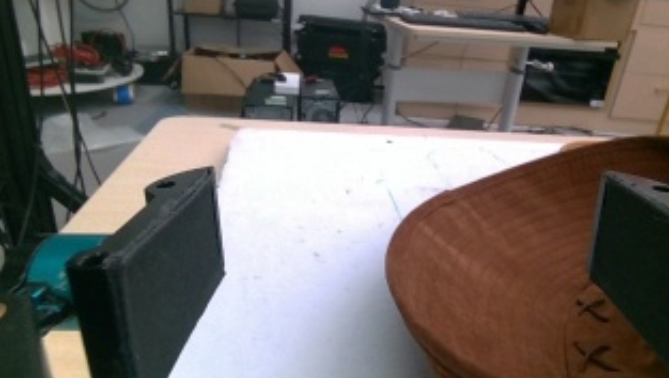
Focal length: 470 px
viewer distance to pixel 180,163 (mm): 420
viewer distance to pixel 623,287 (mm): 90
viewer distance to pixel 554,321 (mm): 228
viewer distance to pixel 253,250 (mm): 283
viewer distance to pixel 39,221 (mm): 1100
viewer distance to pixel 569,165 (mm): 313
